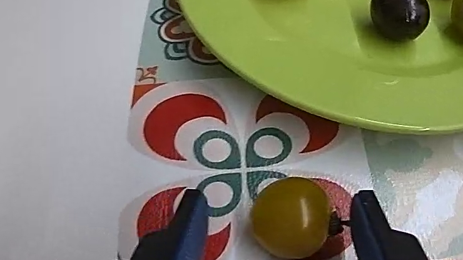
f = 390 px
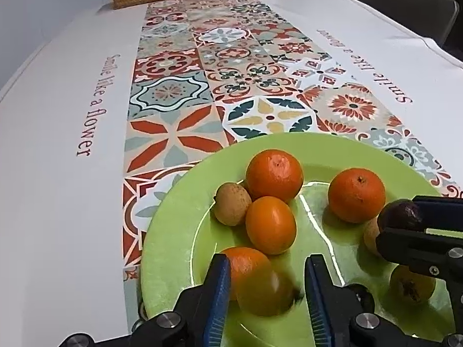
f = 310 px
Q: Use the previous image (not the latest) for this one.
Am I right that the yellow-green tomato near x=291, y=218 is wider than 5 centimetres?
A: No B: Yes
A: A
